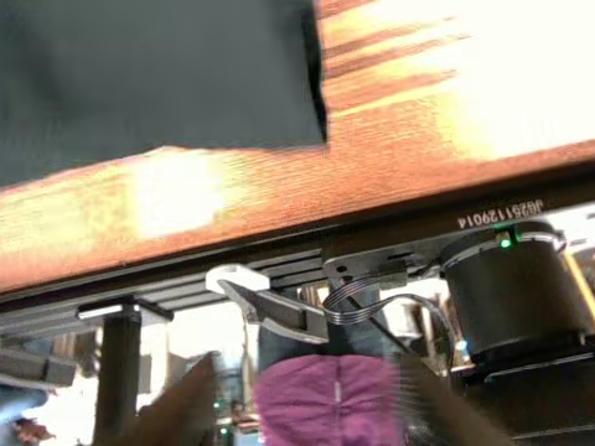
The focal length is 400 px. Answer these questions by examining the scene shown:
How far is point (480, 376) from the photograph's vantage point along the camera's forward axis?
0.199m

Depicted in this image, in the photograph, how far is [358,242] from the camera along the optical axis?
8.78 inches

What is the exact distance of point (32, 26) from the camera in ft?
0.386

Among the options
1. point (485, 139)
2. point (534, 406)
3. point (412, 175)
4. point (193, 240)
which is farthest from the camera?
point (193, 240)

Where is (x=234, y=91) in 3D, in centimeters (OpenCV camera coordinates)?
(-2.2, -4.7, 14.5)

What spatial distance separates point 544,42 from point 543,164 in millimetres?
90

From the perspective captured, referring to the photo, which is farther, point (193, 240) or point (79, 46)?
point (193, 240)

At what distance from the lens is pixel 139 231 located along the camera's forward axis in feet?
0.749

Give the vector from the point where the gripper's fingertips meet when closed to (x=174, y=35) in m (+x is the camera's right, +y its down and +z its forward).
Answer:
(-0.042, -0.092, 0.030)

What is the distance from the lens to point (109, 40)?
124 millimetres

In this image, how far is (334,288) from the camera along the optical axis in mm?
264

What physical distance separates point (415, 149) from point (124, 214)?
5.95 inches

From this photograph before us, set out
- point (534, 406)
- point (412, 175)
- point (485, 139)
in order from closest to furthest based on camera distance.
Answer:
point (534, 406), point (485, 139), point (412, 175)

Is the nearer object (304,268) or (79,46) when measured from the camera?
(79,46)

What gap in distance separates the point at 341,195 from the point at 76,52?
136 mm

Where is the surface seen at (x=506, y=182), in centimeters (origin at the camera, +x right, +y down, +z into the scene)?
(12.0, -2.3, 22.3)

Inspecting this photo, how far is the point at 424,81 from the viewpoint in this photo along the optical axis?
0.499ft

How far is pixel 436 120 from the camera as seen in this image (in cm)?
17.3

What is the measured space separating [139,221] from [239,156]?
76 millimetres

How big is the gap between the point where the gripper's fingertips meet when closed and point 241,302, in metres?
0.170

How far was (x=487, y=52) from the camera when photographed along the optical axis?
0.469ft

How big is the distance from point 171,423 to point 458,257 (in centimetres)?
19.0

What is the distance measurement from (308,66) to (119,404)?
0.745 ft

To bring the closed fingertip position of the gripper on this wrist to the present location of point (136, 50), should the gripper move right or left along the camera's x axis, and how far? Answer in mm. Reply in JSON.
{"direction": "left", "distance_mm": 55}

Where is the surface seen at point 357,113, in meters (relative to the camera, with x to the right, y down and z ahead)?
(0.025, -0.045, 0.164)

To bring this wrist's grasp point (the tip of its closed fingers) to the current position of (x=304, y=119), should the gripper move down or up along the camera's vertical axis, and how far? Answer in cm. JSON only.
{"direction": "up", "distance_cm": 7.6}
